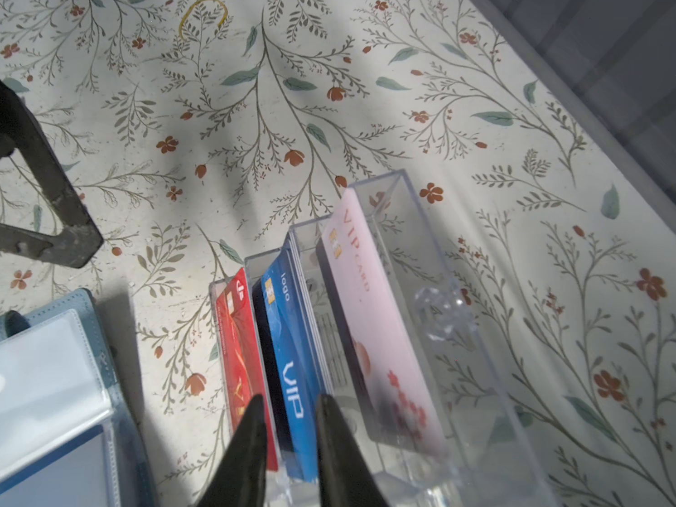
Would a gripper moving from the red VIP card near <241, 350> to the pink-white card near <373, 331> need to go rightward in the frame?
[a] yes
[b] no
a
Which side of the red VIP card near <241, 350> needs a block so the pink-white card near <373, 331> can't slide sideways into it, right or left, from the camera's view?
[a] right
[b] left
a
